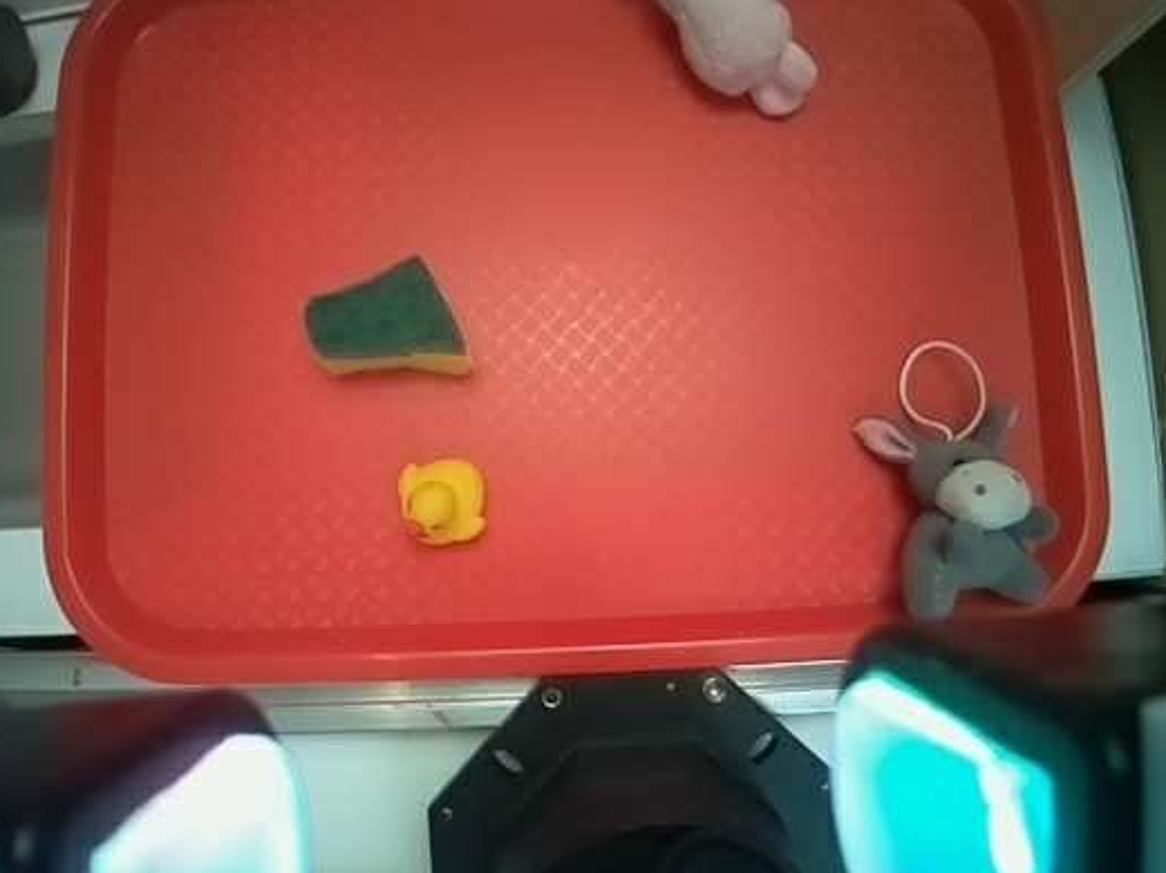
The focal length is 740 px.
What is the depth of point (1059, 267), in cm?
28.7
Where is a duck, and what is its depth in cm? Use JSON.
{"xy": [442, 502], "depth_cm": 27.7}
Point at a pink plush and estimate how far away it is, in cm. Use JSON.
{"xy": [728, 12], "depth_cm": 27.8}
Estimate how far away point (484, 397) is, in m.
0.295
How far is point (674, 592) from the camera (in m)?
0.291
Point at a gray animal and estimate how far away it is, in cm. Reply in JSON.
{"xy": [967, 520], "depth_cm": 25.7}
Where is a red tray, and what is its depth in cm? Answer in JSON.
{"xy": [569, 632], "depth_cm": 28.3}
